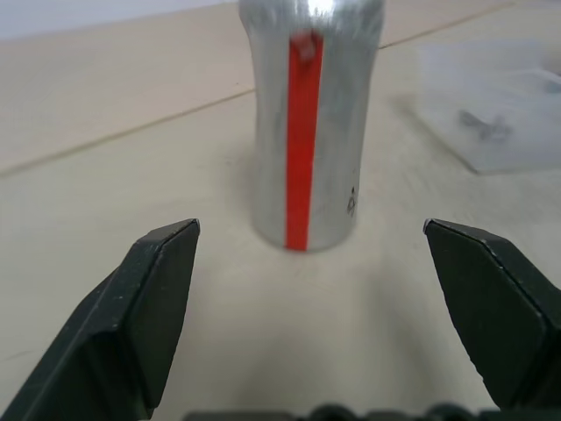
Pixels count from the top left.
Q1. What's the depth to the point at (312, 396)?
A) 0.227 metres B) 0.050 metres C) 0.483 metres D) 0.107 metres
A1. D

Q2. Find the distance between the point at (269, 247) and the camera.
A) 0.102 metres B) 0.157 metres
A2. B

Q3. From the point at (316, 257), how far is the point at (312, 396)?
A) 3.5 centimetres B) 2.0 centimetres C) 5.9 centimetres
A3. C

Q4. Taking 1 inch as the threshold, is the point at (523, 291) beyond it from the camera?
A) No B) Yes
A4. B

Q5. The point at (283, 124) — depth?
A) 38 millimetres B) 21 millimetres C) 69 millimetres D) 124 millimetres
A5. D

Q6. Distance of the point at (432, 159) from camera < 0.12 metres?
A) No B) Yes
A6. A

